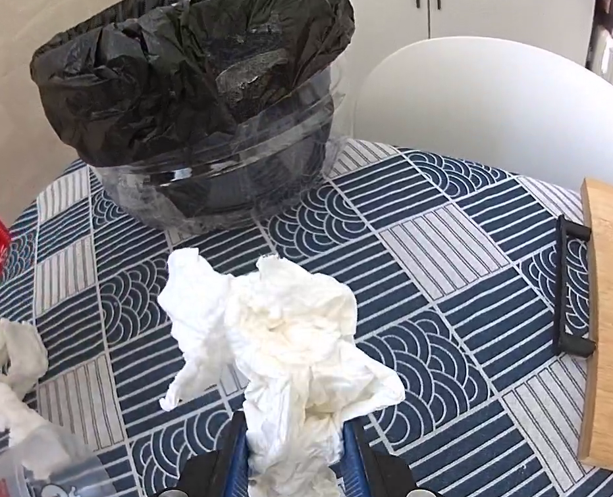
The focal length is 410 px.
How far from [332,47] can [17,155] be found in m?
0.61

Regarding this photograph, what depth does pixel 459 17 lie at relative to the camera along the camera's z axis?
1.02m

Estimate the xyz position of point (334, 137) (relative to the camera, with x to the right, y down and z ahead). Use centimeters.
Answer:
(2.2, -9.0, 31.8)

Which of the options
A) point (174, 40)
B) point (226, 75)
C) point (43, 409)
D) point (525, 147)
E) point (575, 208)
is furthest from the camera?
point (525, 147)

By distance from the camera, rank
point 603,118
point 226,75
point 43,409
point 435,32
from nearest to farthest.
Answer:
point 226,75 < point 43,409 < point 603,118 < point 435,32

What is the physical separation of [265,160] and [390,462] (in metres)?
0.22

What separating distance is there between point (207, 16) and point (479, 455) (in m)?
0.28

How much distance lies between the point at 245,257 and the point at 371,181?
0.13m

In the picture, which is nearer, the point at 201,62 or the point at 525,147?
the point at 201,62

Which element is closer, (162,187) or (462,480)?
(462,480)

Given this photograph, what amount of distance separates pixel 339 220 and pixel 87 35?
226 mm

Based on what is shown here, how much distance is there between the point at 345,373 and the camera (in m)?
0.12

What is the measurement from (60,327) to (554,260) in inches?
15.83

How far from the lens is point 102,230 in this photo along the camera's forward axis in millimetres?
367

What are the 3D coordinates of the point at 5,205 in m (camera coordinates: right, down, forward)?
(-0.512, -0.100, 0.559)

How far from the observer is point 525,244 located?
28.2 cm

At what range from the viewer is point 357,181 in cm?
35.0

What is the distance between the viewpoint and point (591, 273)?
0.809 feet

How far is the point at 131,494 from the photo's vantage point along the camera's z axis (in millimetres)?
197

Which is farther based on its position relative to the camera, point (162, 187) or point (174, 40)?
point (162, 187)

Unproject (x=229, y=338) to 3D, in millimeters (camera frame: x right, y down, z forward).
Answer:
(-24, 28, 124)

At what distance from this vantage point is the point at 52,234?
383 millimetres

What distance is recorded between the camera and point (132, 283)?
0.31 m
